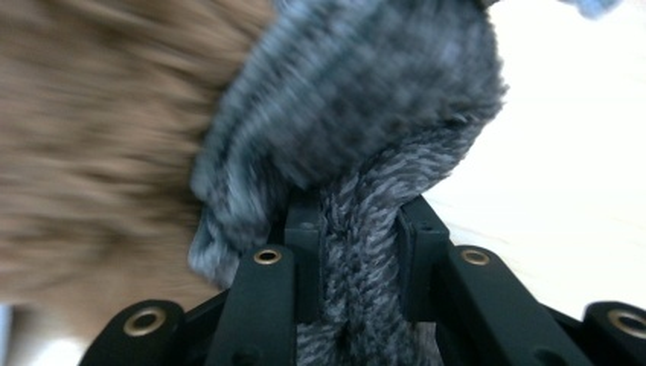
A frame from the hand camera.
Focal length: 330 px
Q1. How long would a straight line from point 346,314 to point 438,138 be? In inches, please. Return JSON.
A1. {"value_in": 2.1}

Q2. How long would a straight line from point 593,177 to point 640,163 be? In inches, please. Return JSON.
A2. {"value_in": 1.2}

Q3. How long would a straight line from point 367,324 to point 352,195 be? In inches, please. Return JSON.
A3. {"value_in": 1.3}

Q4. Distance of point 346,314 from the lens? In inches, please. Return JSON.
A4. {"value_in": 3.6}

Q5. Please verify whether the lens is less than 2.7 in from point 593,177. Return JSON.
A5. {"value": false}

Q6. Distance of point 352,195 from the lens? In inches, please. Return JSON.
A6. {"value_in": 3.6}

